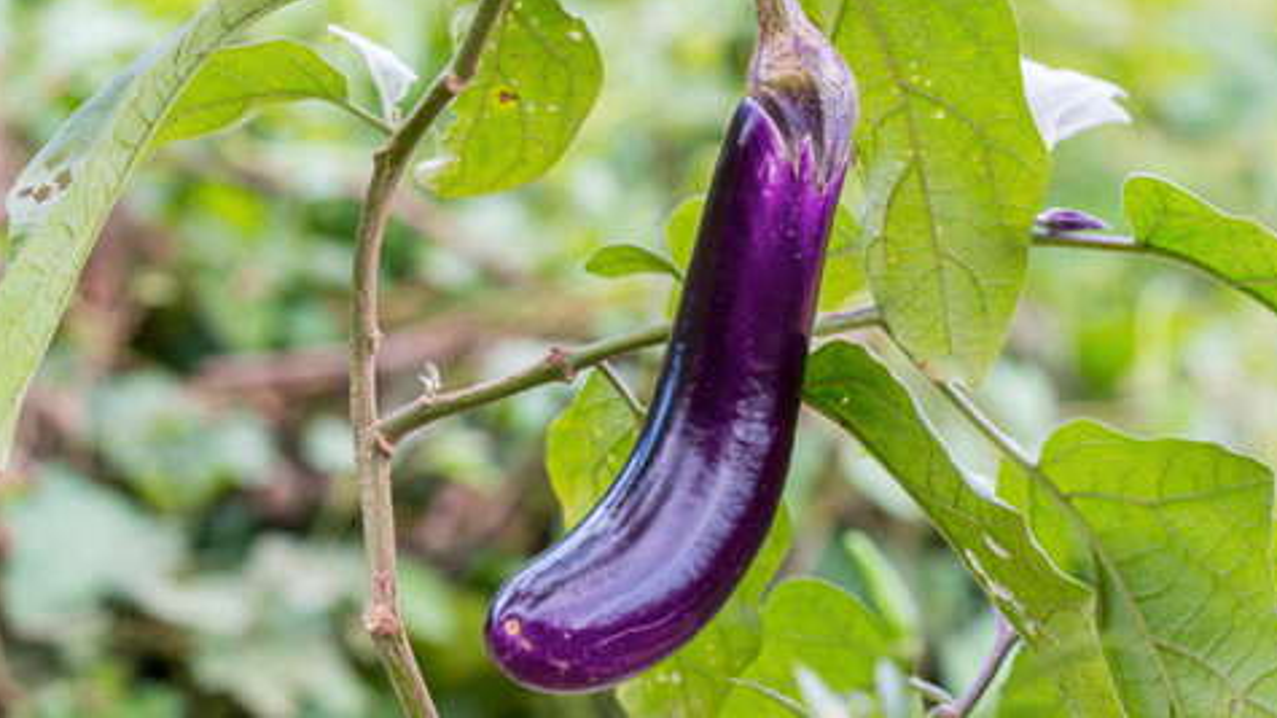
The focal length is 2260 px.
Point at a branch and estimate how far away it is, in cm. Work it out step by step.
Location: (565, 369)
Edge pixels: (377, 428), (872, 305)
Size in pixels = √((872 - 377)² + (428 - 305)²) = 510 px
Physical size ≈ 14.1 cm
Depth = focal length × physical size / size in pixels = 2260 × 14.1 / 510 = 62.5 cm
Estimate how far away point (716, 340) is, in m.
0.573
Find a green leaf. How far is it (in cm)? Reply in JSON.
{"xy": [931, 138], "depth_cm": 65.2}
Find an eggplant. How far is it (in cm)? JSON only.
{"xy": [711, 364], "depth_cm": 57.1}
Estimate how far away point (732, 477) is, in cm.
56.4
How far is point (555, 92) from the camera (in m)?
0.738
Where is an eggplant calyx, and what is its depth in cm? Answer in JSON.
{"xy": [789, 28], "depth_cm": 58.6}
